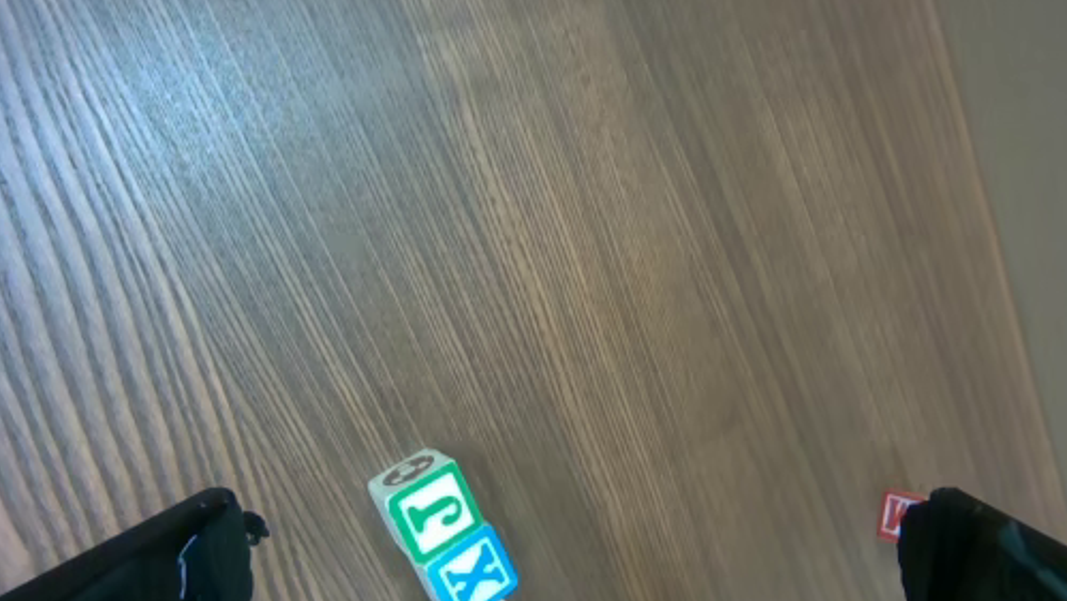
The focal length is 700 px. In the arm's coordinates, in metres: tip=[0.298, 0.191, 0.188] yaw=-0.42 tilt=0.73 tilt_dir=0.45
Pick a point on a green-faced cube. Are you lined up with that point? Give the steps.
Green-faced cube: at (422, 495)
Spot straight below the gripper: (325, 399)
Gap right in the picture ≈ 0.030 m
Gap up in the picture ≈ -0.034 m
Picture right, in the arm's axes = (cos(yaw), sin(yaw)) = (cos(-0.42), sin(-0.42)) = (0.913, -0.408)
Picture up, in the arm's axes = (-sin(yaw), cos(yaw)) = (0.408, 0.913)
Move = gap right × picture right + gap up × picture up = 0.030 × (0.913, -0.408) + (-0.034) × (0.408, 0.913) = (0.014, -0.043) m
Goal = tip + move = (0.298, 0.191) + (0.014, -0.043) = (0.312, 0.148) m
Distance to move = √(0.014² + (-0.043)²) = 0.045 m
Lined up (within 0.02 m)? 0.045 ≥ 0.02, so no
